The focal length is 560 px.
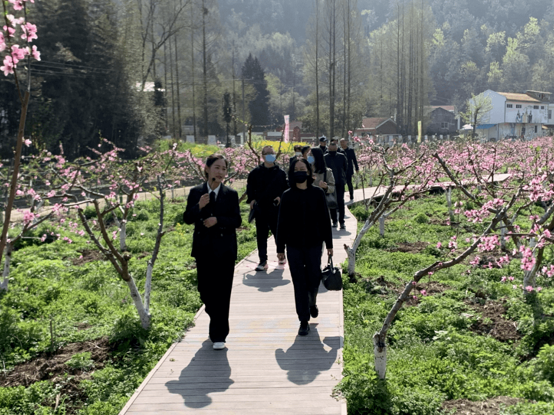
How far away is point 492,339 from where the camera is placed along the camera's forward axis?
6.03 meters

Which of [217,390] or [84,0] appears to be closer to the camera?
[217,390]

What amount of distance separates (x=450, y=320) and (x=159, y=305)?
3.69 metres

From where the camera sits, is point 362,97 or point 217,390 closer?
point 217,390

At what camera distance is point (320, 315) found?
21.0 ft

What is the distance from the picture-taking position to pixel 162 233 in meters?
6.96

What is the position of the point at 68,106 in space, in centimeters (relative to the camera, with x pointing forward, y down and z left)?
(3055, -548, 1132)

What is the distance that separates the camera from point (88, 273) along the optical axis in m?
9.92

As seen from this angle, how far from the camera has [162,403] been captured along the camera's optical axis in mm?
4423

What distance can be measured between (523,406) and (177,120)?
4944 centimetres

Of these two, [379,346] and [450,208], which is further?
[450,208]

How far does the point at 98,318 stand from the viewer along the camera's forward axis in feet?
24.4

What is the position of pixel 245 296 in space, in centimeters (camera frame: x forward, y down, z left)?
(732, 117, 40)

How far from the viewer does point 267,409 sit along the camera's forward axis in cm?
425

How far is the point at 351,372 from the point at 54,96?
94.5 feet

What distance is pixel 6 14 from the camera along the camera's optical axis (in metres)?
2.00

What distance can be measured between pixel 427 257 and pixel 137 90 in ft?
108

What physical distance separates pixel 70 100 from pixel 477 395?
30.1m

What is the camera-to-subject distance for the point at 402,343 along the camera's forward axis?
6.17 metres

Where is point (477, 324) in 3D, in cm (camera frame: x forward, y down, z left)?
(676, 141, -242)

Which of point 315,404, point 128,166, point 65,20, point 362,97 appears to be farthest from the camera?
point 362,97

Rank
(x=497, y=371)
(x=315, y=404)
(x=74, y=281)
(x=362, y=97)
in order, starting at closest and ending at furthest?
(x=315, y=404), (x=497, y=371), (x=74, y=281), (x=362, y=97)

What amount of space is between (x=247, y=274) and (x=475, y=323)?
339cm
